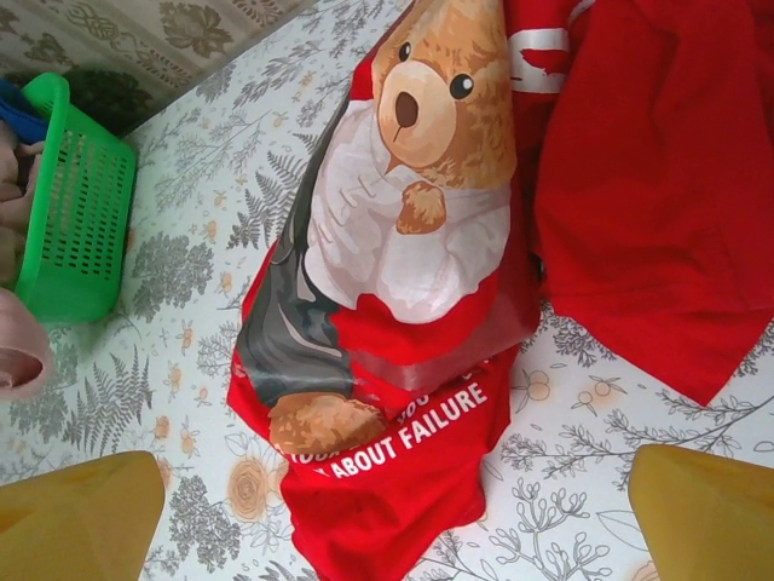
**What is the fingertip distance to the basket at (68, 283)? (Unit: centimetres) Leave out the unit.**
44.4

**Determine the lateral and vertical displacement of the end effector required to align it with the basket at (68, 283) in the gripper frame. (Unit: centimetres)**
left 29.1, then down 10.2

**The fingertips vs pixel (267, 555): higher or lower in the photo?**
higher

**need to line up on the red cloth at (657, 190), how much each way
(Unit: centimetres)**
right 10.5, then up 2.9

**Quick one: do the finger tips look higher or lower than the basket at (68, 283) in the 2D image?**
lower

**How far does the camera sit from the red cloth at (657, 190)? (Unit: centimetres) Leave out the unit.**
18.4

